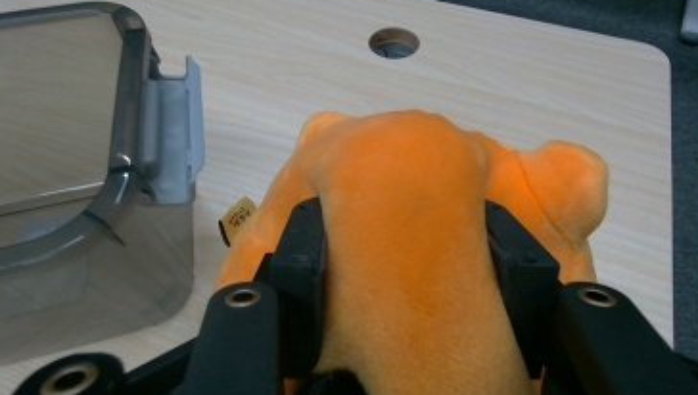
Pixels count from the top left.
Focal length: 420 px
Prompt: Find the distance between the spot at x=142, y=209 and the camera.
Response: 19.1 cm

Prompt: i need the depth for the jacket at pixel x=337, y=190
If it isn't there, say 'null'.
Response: null

Prompt: Is there a soft toy in this image? (Y/N)
Response: Y

